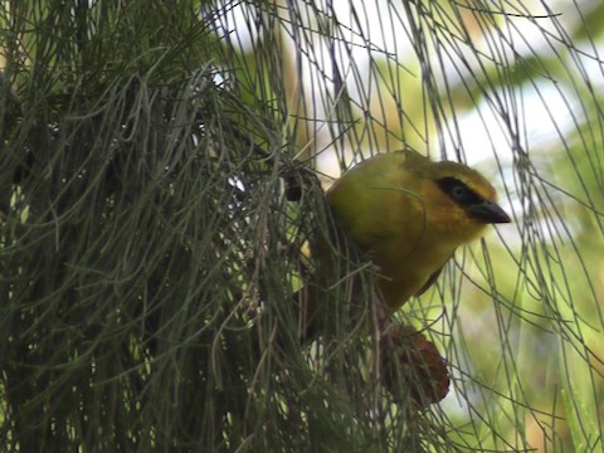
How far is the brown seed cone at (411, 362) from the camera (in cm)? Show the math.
Opposite edges: (416, 329), (416, 408)
Physical size ≈ 2.6 cm
Size in the image = 408 − 329 = 79 px
Focal length ≈ 12390 px
Depth = focal length × physical size ÷ size in the image = 12390 × 2.6 ÷ 79 = 407.8 cm
